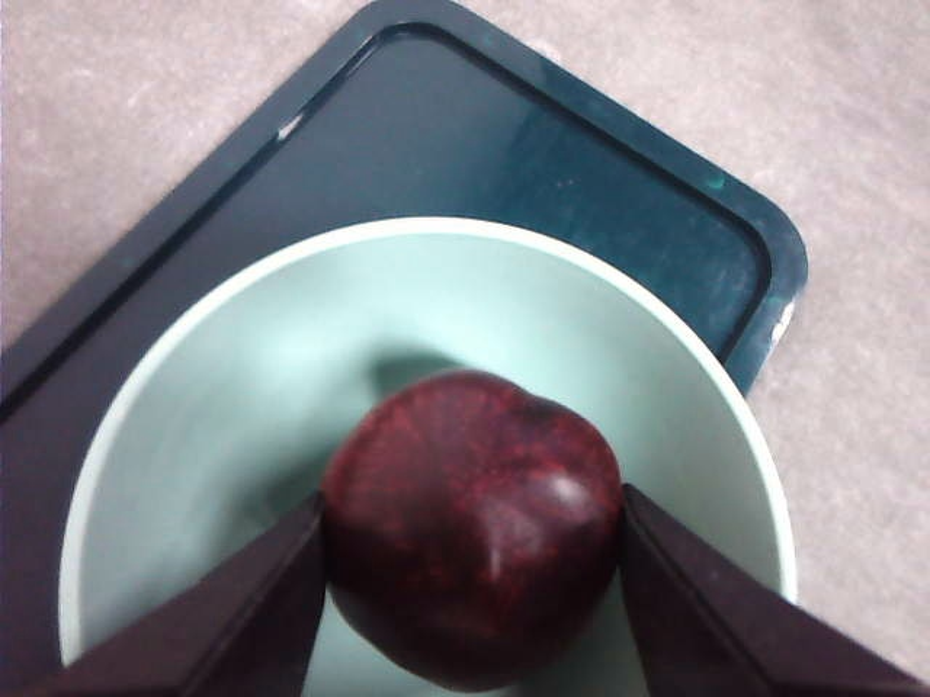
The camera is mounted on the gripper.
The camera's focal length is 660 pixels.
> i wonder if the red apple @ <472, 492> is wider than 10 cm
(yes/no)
No
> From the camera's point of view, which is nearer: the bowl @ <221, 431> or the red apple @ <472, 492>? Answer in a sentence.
Of the bowl @ <221, 431> and the red apple @ <472, 492>, the shallower in depth is the red apple.
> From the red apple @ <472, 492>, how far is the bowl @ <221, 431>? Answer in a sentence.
The direct distance between the red apple @ <472, 492> and the bowl @ <221, 431> works out to 6.2 cm.
